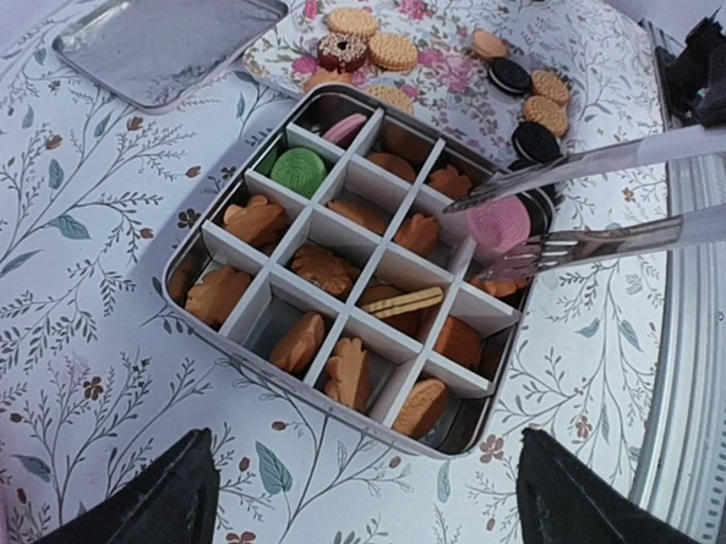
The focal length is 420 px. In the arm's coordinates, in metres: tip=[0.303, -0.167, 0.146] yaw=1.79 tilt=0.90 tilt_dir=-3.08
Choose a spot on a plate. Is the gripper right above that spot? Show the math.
Plate: at (449, 73)
Going straight down, the gripper lands at: (319, 440)
Error right in the picture ≈ 0.110 m
Error up in the picture ≈ 0.314 m
Picture right, in the arm's axes = (cos(yaw), sin(yaw)) = (cos(1.79), sin(1.79)) = (-0.217, 0.976)
Picture up, in the arm's axes = (-sin(yaw), cos(yaw)) = (-0.976, -0.217)
Move = error right × picture right + error up × picture up = 0.110 × (-0.217, 0.976) + 0.314 × (-0.976, -0.217) = (-0.330, 0.039) m
New position = tip + move = (0.303, -0.167) + (-0.330, 0.039) = (-0.027, -0.128) m
Length of the move = √((-0.330)² + 0.039²) = 0.332 m
Lined up (within 0.02 m)? 0.332 ≥ 0.02, so no
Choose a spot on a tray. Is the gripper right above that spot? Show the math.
Tray: at (168, 31)
Going straight down, the gripper lands at: (319, 440)
Error right in the picture ≈ -0.166 m
Error up in the picture ≈ 0.338 m
Picture right, in the arm's axes = (cos(yaw), sin(yaw)) = (cos(1.79), sin(1.79)) = (-0.217, 0.976)
Picture up, in the arm's axes = (-sin(yaw), cos(yaw)) = (-0.976, -0.217)
Move = error right × picture right + error up × picture up = -0.166 × (-0.217, 0.976) + 0.338 × (-0.976, -0.217) = (-0.294, -0.235) m
New position = tip + move = (0.303, -0.167) + (-0.294, -0.235) = (0.009, -0.402) m
Length of the move = √((-0.294)² + (-0.235)²) = 0.376 m
Lined up (within 0.02 m)? 0.376 ≥ 0.02, so no
